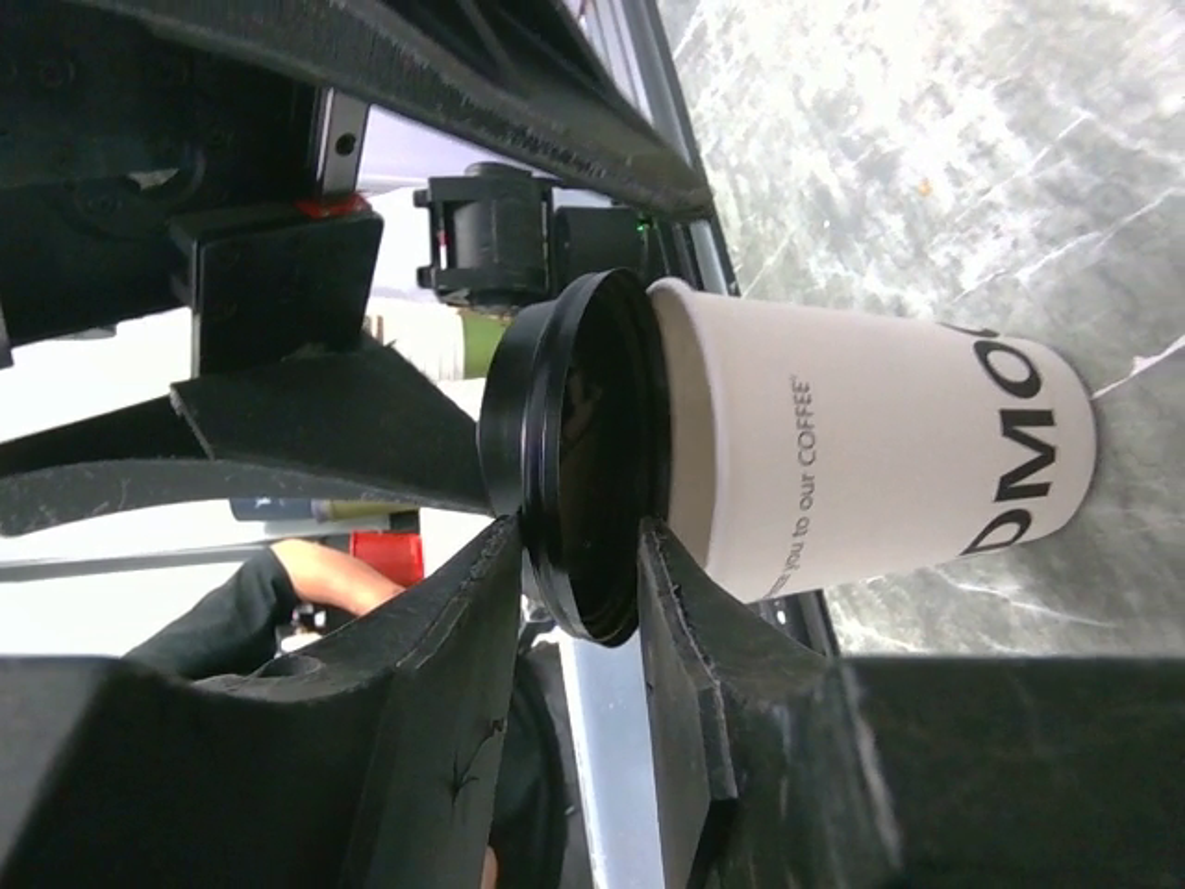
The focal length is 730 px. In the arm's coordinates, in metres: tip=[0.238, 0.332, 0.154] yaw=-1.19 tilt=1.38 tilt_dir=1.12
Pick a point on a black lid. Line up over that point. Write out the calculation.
Black lid: at (574, 430)
Where the gripper would land: (878, 515)
Gap right in the image ≈ -0.009 m
Gap up in the image ≈ 0.020 m
Image right, in the arm's axes = (cos(yaw), sin(yaw)) = (cos(-1.19), sin(-1.19)) = (0.372, -0.928)
Image up, in the arm's axes = (-sin(yaw), cos(yaw)) = (0.928, 0.372)
Move = gap right × image right + gap up × image up = -0.009 × (0.372, -0.928) + 0.020 × (0.928, 0.372) = (0.015, 0.016) m
Goal = tip + move = (0.238, 0.332) + (0.015, 0.016) = (0.253, 0.348) m
Distance to move = √(0.015² + 0.016²) = 0.022 m
Lined up before moving (within 0.02 m)? 0.022 ≥ 0.02, so no
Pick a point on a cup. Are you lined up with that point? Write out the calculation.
Cup: at (848, 445)
Where the gripper would land: (878, 515)
Gap right in the image ≈ 0.007 m (measured in the arm's xy plane; from this camera angle, the point appears left of the landing spot)
Gap up in the image ≈ 0.017 m
Image right, in the arm's axes = (cos(yaw), sin(yaw)) = (cos(-1.19), sin(-1.19)) = (0.372, -0.928)
Image up, in the arm's axes = (-sin(yaw), cos(yaw)) = (0.928, 0.372)
Move = gap right × image right + gap up × image up = 0.007 × (0.372, -0.928) + 0.017 × (0.928, 0.372) = (0.018, 0.000) m
Goal = tip + move = (0.238, 0.332) + (0.018, 0.000) = (0.256, 0.332) m
Distance to move = √(0.018² + 0.000²) = 0.018 m
Lined up (within 0.02 m)? 0.018 < 0.02, so yes
